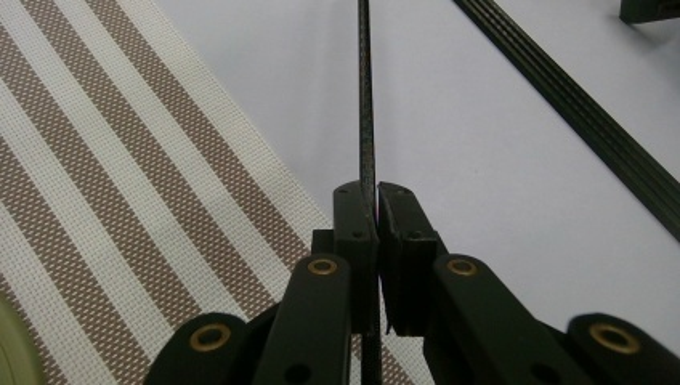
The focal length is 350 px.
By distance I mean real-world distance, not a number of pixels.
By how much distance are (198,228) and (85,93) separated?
0.254 ft

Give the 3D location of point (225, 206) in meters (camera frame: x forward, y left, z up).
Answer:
(0.143, 0.047, -0.005)

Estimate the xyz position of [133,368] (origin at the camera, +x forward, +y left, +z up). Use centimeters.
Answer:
(12.0, 7.2, -6.1)

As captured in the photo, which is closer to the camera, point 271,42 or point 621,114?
point 271,42

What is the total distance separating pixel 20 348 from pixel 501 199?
0.638 ft

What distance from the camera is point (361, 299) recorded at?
0.079 m

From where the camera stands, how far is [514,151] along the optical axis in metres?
0.176

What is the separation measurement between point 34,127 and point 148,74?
49 millimetres

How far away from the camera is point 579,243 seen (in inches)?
6.56

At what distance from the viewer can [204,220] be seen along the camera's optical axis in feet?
0.457

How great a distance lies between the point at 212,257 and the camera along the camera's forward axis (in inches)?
5.34

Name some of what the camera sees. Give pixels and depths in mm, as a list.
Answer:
- tabletop [514, 159]: 175 mm

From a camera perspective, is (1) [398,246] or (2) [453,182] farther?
(2) [453,182]

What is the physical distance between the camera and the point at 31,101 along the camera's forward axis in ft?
0.468

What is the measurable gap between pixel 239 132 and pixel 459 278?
118 millimetres

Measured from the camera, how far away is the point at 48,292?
123 mm

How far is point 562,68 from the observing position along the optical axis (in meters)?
0.195

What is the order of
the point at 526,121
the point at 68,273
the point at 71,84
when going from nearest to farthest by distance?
the point at 68,273 → the point at 71,84 → the point at 526,121
